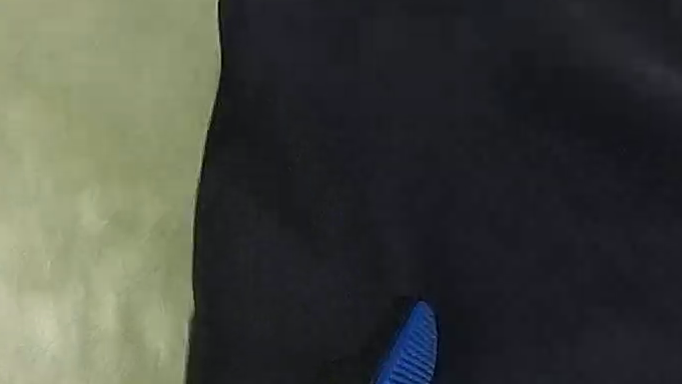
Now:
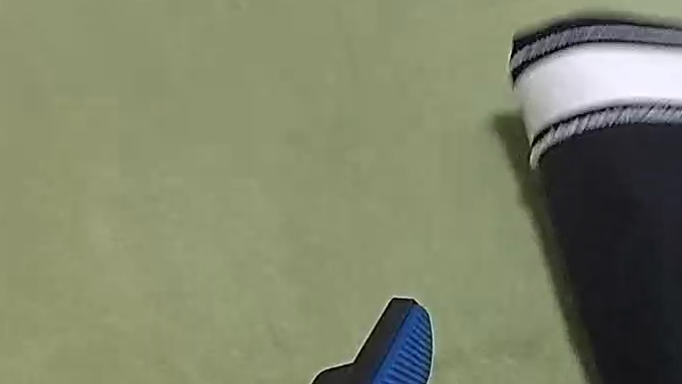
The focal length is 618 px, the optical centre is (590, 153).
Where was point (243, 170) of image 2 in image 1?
out of view
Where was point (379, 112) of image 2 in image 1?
out of view
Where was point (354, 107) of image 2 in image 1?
out of view
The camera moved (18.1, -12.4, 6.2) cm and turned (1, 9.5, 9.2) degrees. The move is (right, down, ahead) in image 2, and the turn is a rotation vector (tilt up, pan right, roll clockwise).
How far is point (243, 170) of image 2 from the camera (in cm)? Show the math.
Match in image 1: out of view, so can't triangulate
Depth by eye ≈ 23.4 cm
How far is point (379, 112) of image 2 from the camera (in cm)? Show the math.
Match in image 1: out of view, so can't triangulate
Depth by eye ≈ 27.3 cm
